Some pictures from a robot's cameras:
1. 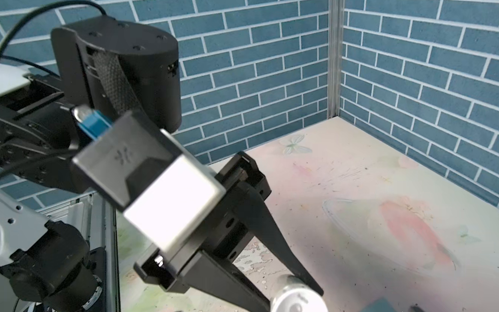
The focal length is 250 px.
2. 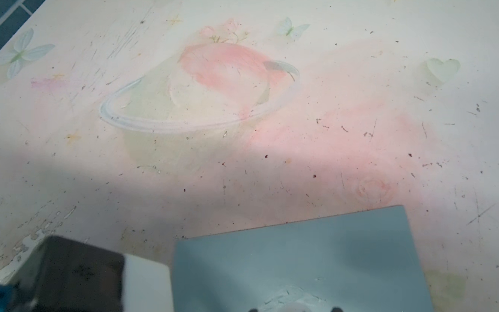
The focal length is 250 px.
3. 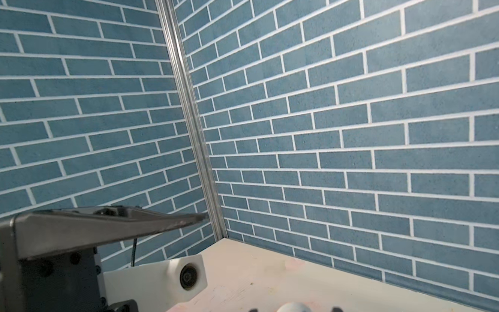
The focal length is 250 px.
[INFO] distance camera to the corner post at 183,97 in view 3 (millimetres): 842
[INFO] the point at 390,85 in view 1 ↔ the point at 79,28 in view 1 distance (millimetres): 693
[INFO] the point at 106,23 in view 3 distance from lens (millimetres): 733
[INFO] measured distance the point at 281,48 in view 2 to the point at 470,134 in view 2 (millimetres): 241
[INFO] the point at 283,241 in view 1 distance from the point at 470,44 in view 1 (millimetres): 563
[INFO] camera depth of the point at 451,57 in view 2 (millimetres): 262
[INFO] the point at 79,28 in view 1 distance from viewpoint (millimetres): 184
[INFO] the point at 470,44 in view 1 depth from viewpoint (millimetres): 448
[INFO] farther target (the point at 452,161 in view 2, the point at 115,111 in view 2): point at 115,111 in view 2
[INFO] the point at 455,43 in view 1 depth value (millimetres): 474
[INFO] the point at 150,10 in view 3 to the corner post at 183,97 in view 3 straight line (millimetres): 231
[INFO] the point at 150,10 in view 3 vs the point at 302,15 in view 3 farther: point at 150,10 in view 3
